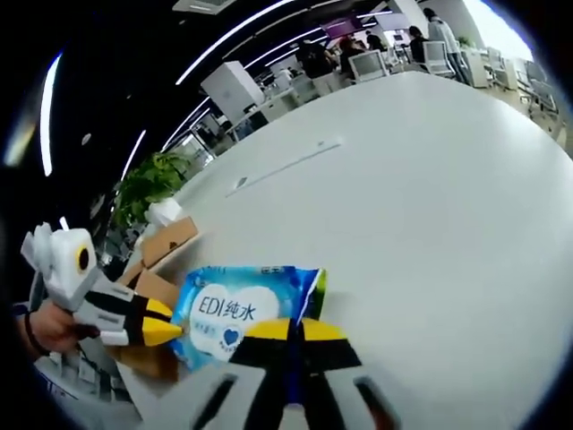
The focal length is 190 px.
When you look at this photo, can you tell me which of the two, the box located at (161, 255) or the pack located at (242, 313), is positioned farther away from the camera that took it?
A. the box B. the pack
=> A. the box
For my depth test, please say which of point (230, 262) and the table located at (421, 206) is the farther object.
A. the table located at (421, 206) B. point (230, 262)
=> B. point (230, 262)
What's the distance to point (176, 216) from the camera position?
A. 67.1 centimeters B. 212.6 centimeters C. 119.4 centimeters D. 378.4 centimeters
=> A. 67.1 centimeters
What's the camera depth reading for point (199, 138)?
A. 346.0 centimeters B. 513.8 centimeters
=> B. 513.8 centimeters
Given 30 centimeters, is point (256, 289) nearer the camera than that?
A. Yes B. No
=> A. Yes
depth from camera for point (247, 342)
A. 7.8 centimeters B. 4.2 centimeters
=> A. 7.8 centimeters
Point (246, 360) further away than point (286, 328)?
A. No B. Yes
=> A. No
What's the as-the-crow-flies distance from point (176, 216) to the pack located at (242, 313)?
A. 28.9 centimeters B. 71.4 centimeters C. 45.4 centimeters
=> B. 71.4 centimeters
